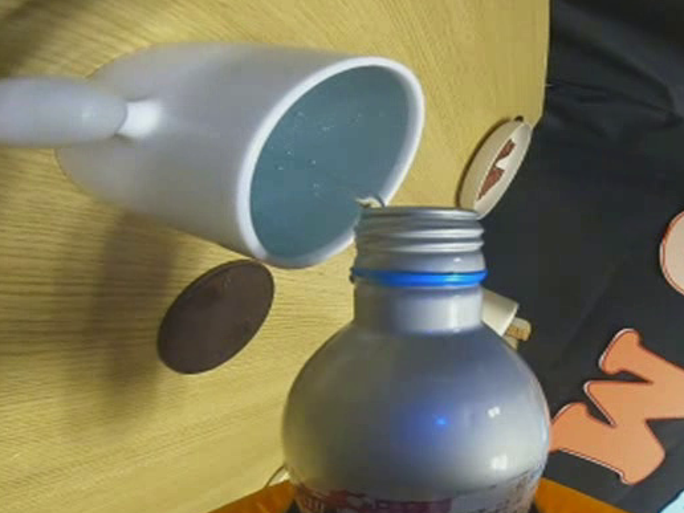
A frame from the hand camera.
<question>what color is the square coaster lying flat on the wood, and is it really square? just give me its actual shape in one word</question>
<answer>round</answer>
<question>Estimate depth: the bottle at (412, 427). Measure in millimeters. No need to be exact.</question>
<answer>80 mm</answer>
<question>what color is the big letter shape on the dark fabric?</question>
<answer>it's orange.</answer>
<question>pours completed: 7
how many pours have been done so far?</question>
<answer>7 pours</answer>
<question>need distance the spot at (574, 340) to the bottle at (412, 427)
Measure in millimeters. No need to be exact.</question>
<answer>784 mm</answer>
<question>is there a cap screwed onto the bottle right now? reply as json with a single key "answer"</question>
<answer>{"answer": "no"}</answer>
